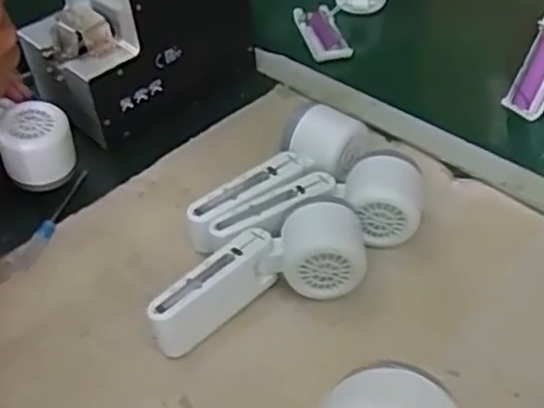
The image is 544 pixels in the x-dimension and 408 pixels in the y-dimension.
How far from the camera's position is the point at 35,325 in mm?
491

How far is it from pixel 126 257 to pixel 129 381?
0.114 meters

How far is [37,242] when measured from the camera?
0.558 meters

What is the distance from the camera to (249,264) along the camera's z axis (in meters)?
0.485

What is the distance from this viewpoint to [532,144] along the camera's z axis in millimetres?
687

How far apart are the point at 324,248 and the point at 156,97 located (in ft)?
0.820

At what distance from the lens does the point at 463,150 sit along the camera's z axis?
0.618 metres

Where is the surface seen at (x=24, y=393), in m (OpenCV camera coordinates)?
(-0.161, 0.123, 0.446)

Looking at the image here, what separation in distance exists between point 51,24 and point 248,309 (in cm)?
32.1

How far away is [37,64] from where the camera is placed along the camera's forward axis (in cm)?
65.1

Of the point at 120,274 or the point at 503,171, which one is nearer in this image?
the point at 120,274

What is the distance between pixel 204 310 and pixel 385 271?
142 millimetres

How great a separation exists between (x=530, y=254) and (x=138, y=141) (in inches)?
13.96

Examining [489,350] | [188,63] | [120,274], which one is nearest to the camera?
[489,350]

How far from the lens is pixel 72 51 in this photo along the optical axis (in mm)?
614

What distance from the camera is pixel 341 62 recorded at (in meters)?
0.741

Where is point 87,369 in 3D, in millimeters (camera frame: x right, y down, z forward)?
(-123, 110, 459)

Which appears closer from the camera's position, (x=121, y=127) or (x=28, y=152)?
(x=28, y=152)

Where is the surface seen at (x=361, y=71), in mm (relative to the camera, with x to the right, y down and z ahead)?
(93, -137, 746)

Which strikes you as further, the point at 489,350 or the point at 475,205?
the point at 475,205

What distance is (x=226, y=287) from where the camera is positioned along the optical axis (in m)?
0.479

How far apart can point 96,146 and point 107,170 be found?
1.05 inches

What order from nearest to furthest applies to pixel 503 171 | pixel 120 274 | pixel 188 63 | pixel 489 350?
pixel 489 350
pixel 120 274
pixel 503 171
pixel 188 63
